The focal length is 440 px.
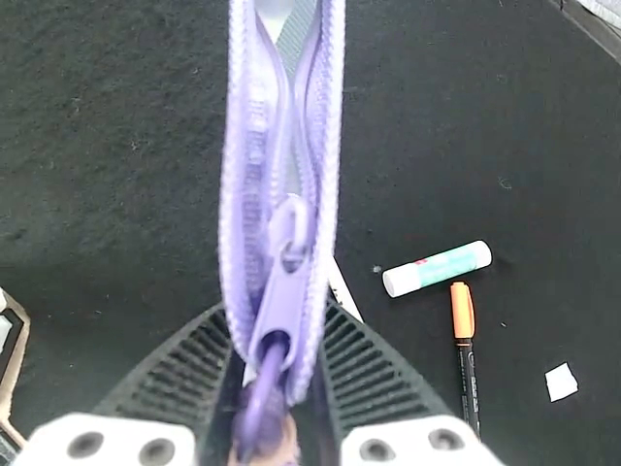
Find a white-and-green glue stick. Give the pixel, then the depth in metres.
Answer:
[437,269], 0.322 metres

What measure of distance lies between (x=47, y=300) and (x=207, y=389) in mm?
256

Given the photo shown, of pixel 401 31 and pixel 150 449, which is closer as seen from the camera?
pixel 150 449

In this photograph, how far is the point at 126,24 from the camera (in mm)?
348

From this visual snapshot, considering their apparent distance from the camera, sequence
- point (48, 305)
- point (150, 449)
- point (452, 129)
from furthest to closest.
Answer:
1. point (452, 129)
2. point (48, 305)
3. point (150, 449)

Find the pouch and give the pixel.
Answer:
(282, 146)

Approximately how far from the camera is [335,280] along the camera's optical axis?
0.322m

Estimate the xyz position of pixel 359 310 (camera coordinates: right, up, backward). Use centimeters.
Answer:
(4.0, -6.0, -32.1)

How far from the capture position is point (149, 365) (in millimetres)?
95

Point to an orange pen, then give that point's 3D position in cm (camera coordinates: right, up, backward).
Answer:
(465, 335), at (11.6, -7.8, -32.0)

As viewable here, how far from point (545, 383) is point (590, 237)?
123mm

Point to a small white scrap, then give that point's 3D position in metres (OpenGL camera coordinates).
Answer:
[562, 382], at (0.192, -0.115, -0.329)

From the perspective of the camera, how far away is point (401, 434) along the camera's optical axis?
0.254ft

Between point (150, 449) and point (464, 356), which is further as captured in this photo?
point (464, 356)

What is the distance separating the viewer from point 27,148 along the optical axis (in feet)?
1.039

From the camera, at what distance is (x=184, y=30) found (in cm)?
35.3

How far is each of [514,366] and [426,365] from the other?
0.222 feet

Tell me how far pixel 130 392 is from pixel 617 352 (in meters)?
0.378

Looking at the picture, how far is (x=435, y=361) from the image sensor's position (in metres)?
0.320

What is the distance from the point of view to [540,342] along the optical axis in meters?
0.333

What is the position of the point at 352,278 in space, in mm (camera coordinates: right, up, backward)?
(35, -37, -326)
